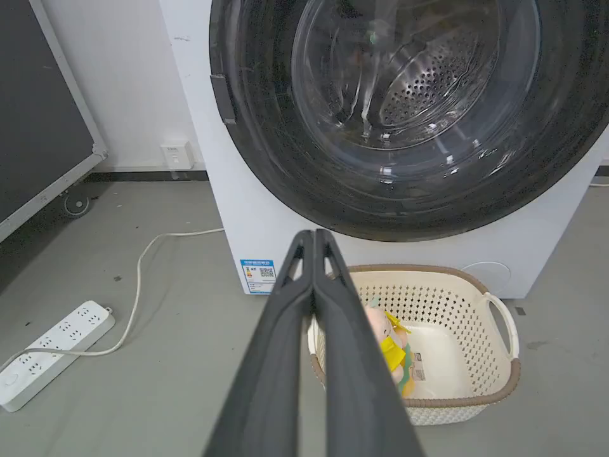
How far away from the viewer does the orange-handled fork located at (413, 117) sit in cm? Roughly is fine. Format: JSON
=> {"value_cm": null}
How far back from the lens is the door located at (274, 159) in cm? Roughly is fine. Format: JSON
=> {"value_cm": 45}
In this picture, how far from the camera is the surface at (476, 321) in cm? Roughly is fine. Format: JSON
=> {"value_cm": 53}
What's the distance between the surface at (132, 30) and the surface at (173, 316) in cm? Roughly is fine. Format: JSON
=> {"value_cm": 82}
